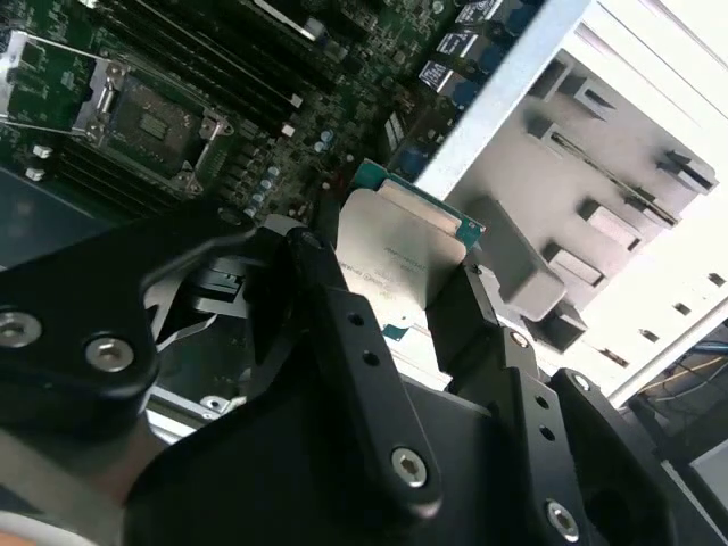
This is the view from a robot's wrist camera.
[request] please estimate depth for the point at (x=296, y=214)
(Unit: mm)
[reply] Its depth is about 373 mm.
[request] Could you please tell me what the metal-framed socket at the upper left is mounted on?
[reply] On the green circuit board
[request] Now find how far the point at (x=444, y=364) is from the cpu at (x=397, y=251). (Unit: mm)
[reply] The distance is about 37 mm.
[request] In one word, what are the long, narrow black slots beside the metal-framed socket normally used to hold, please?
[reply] Memory
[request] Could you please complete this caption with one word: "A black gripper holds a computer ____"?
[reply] Processor
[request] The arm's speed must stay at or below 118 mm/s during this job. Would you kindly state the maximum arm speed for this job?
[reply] The maximum arm speed is 118 mm/s.
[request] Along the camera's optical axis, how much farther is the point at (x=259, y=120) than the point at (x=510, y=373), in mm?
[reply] Something like 237 mm.
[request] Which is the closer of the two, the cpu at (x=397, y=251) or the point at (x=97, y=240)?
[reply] The point at (x=97, y=240) is in front.
